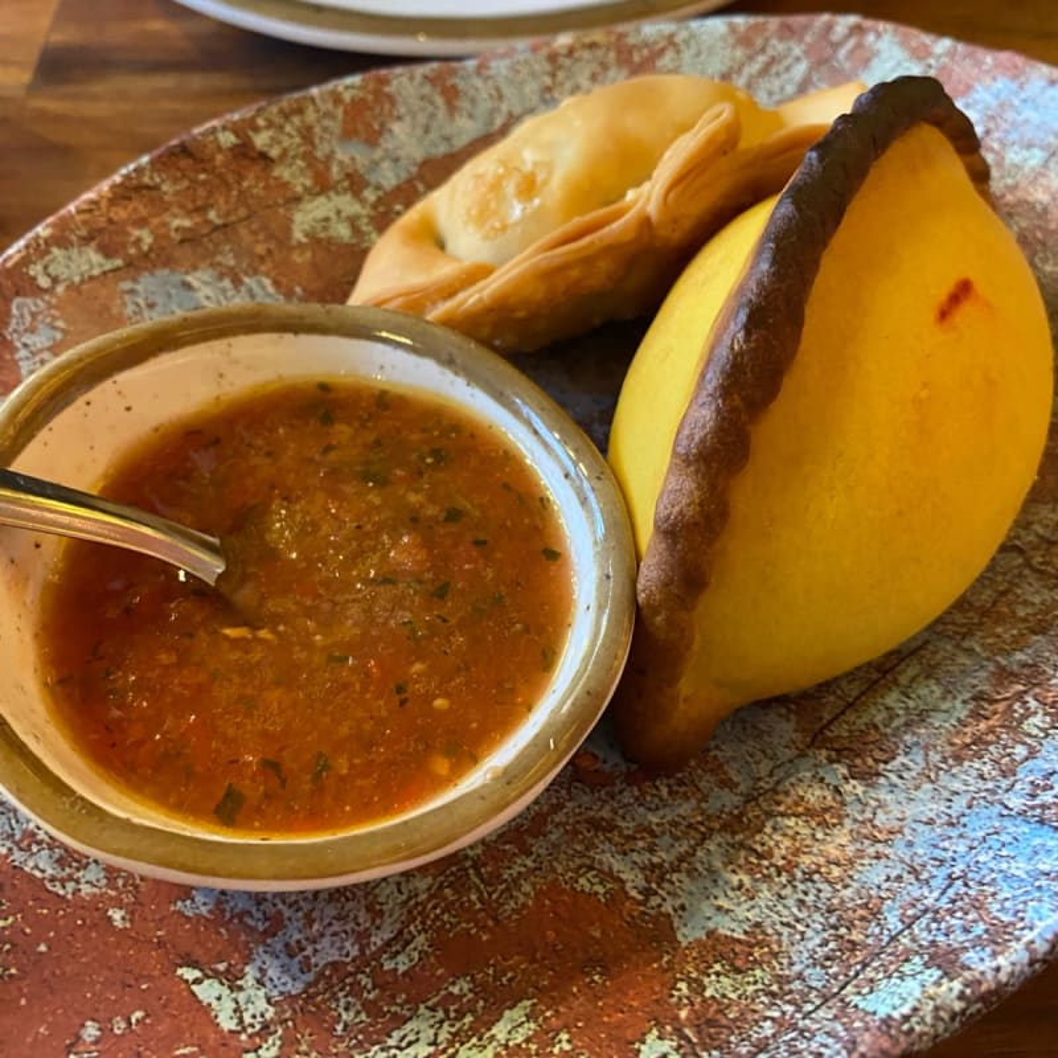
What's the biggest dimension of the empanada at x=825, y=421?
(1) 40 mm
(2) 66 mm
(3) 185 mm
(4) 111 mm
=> (4) 111 mm
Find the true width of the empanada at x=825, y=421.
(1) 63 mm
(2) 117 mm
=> (1) 63 mm
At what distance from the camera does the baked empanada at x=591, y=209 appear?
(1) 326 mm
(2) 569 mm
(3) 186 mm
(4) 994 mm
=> (1) 326 mm
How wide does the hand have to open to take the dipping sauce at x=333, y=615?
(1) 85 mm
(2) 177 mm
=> (1) 85 mm
